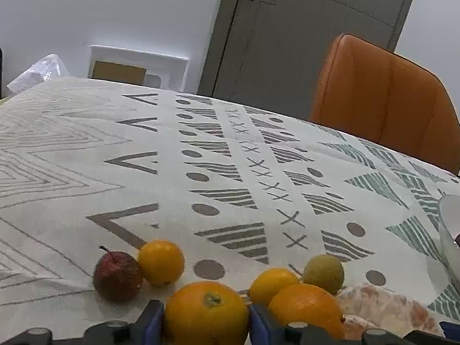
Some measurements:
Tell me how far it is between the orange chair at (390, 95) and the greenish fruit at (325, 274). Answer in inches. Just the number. 28.7
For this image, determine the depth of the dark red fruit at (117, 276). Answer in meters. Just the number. 0.164
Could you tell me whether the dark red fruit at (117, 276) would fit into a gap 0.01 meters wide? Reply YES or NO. NO
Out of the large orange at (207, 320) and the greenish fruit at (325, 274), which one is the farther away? greenish fruit
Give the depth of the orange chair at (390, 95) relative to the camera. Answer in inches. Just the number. 29.0
